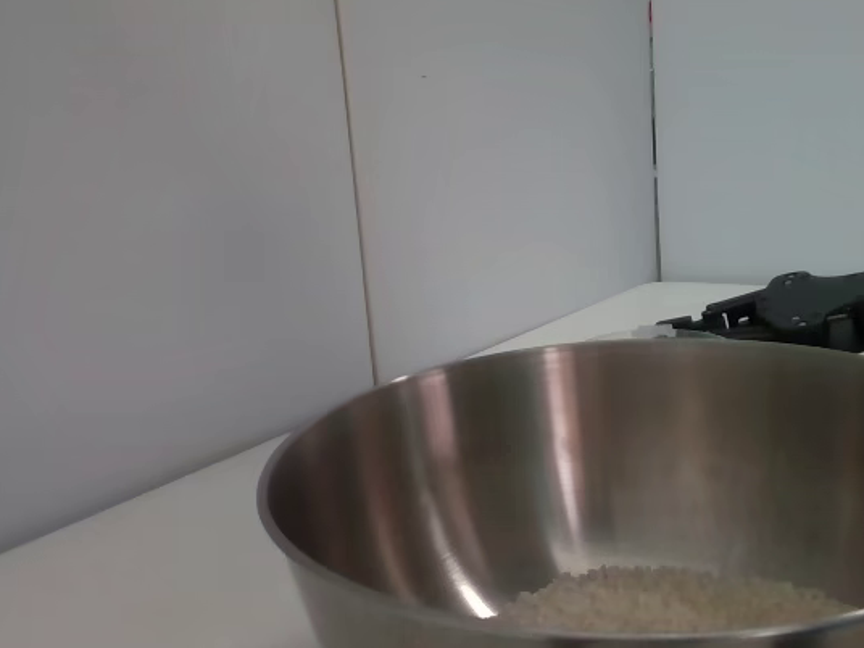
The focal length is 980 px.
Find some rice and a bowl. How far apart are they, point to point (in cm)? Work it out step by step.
Rice: pixel (661, 602), depth ~ 35.7 cm
Bowl: pixel (643, 452), depth ~ 38.3 cm
Difference in the image plane ~ 5.0 cm
Depth difference = 38.3 - 35.7 = 2.6 cm
Total distance = sqrt(difference in the image plane**2 + depth difference**2) = sqrt(5.0**2 + 2.6**2) = 5.6 cm
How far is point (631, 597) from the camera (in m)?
0.36
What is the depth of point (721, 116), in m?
0.88
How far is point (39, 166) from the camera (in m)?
0.46
